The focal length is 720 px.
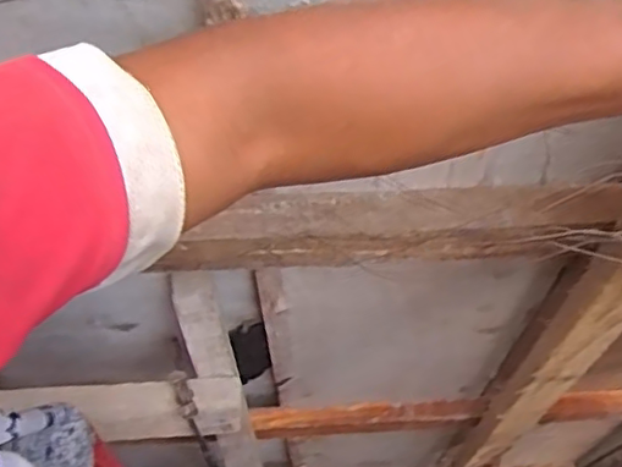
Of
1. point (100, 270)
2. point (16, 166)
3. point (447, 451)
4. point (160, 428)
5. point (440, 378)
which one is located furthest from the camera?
point (447, 451)

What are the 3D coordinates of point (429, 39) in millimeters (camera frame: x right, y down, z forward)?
(50, -82, 304)

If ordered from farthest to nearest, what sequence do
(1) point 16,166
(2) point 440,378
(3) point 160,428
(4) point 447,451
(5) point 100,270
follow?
(4) point 447,451 → (2) point 440,378 → (3) point 160,428 → (5) point 100,270 → (1) point 16,166

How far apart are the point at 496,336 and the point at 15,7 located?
66.2 cm

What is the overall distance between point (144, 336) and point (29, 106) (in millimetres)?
646

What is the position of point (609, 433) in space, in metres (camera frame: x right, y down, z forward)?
(0.549, 0.368, 1.327)

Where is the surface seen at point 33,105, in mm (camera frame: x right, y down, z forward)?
(-101, -46, 264)

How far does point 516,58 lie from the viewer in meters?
0.306

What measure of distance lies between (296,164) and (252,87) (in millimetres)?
47

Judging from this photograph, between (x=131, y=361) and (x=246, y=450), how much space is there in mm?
195

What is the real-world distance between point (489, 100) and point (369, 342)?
1.924 feet

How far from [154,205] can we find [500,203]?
0.354 meters

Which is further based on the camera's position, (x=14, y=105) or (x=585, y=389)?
(x=585, y=389)

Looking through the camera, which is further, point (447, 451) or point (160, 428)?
point (447, 451)

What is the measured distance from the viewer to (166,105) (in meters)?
0.288

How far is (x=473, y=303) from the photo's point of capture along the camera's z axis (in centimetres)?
78.2

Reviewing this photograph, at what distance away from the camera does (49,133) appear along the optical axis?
0.858ft

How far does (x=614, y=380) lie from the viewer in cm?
105.9

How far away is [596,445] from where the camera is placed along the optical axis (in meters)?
1.371

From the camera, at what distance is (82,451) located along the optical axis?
418 mm

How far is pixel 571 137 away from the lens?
528 millimetres

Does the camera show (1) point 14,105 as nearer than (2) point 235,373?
Yes

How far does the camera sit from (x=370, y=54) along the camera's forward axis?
0.980 feet
